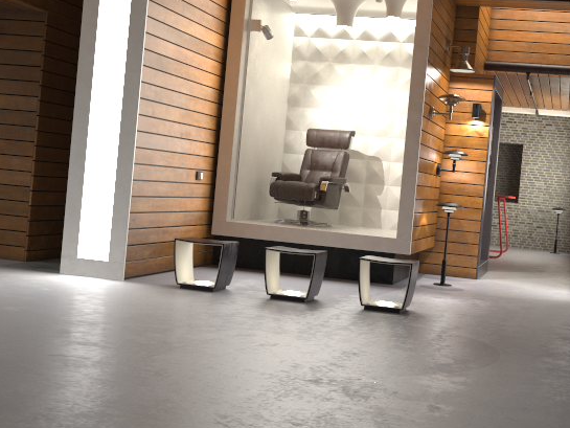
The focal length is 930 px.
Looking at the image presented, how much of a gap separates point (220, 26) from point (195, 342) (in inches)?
185

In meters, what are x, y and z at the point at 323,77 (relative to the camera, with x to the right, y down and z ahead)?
(0.45, -1.58, 10.73)

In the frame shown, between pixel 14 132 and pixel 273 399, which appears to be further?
pixel 14 132

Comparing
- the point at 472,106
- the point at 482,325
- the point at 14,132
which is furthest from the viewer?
the point at 472,106

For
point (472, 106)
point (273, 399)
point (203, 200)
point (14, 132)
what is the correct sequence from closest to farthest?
point (273, 399) → point (14, 132) → point (203, 200) → point (472, 106)

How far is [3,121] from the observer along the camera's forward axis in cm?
857

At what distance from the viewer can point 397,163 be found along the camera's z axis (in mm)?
10492

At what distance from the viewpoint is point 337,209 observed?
10.7m

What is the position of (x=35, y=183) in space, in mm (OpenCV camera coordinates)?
(-2211, -274, 8534)

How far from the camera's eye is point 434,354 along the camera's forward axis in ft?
17.6

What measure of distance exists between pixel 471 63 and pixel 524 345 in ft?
16.7

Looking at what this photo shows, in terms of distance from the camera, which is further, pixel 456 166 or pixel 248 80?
pixel 456 166

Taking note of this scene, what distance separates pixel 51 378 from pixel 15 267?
4134 millimetres

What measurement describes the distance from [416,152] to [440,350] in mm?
3525

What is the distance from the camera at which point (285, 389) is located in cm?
420

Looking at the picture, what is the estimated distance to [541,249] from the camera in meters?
17.6

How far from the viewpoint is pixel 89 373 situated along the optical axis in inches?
168

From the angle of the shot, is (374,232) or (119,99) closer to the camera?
(119,99)

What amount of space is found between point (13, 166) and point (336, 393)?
17.2 ft

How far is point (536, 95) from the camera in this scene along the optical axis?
13.6 m

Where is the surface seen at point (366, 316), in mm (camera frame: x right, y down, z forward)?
(593, 742, 6706)

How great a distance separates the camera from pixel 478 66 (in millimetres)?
10673

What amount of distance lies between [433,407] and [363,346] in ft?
4.63
